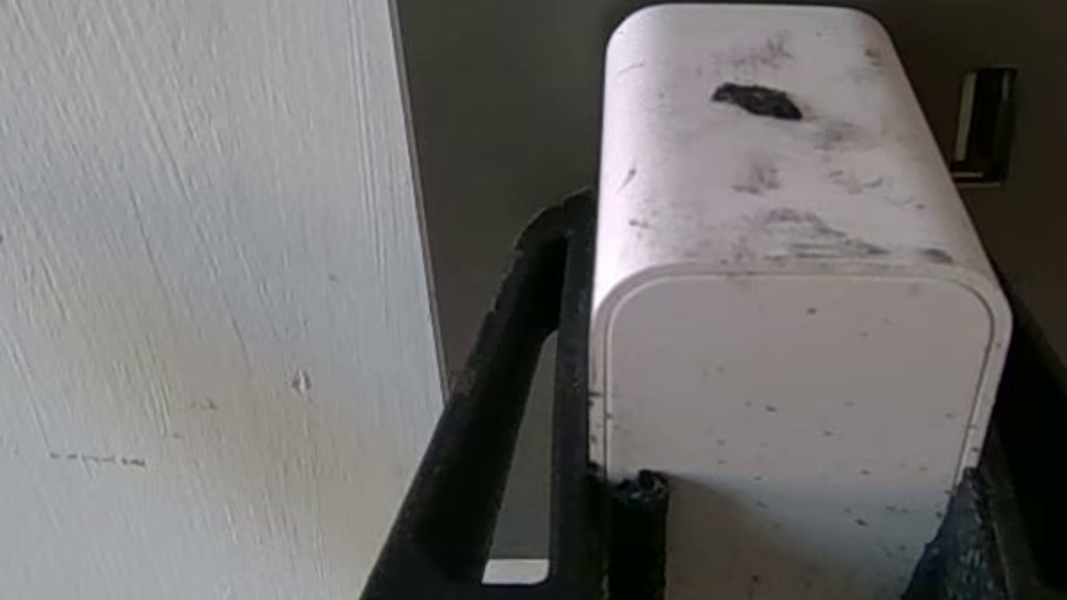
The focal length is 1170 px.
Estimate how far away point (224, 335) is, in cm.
15.5
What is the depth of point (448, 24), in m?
0.13
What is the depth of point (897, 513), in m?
0.10
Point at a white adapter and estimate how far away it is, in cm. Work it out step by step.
Pixel: (797, 330)
Edge pixels: (590, 379), (993, 387)
Size in the image = sqrt((993 - 590)^2 + (387 - 379)^2) = 403 px
Real size ≈ 3.2 cm
Distance from the camera = focal length * real size / size in the image = 1170 * 3.2 / 403 = 9.3 cm
